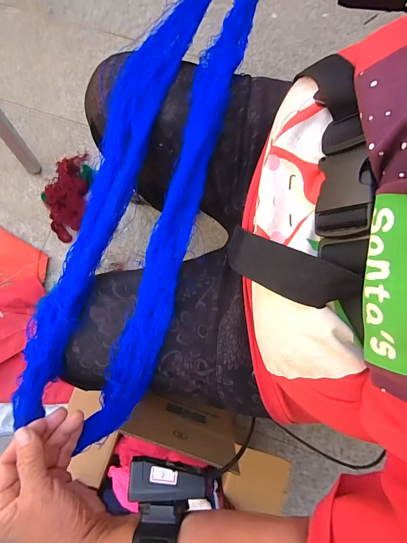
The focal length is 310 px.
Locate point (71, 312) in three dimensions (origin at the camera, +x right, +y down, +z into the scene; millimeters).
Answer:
(-134, 40, 310)

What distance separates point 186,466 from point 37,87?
101.8 centimetres

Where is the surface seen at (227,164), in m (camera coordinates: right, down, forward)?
(0.028, -0.133, 0.377)

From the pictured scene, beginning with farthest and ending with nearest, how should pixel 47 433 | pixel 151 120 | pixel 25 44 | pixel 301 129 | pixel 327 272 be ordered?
1. pixel 25 44
2. pixel 151 120
3. pixel 47 433
4. pixel 301 129
5. pixel 327 272

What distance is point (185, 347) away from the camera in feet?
1.09

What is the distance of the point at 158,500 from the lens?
279 mm

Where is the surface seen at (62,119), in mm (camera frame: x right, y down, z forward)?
(-408, -440, 855)

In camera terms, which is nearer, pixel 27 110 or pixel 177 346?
pixel 177 346

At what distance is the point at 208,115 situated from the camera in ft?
1.14

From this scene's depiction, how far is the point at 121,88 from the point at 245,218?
20.8 cm

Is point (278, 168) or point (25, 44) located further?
point (25, 44)

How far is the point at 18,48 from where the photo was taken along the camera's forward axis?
2.785 ft

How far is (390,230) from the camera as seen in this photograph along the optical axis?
163mm

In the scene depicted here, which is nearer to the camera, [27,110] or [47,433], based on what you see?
[47,433]

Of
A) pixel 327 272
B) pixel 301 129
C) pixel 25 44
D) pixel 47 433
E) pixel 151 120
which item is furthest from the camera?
pixel 25 44

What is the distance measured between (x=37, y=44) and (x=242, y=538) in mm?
1159

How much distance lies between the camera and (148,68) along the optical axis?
0.35 metres

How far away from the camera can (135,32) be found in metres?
0.92

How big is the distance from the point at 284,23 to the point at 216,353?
1092 millimetres

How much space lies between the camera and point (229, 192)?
0.39 meters

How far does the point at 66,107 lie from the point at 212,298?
0.82m

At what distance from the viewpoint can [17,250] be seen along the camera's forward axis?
0.79 meters

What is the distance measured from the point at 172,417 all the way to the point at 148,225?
48.6 centimetres
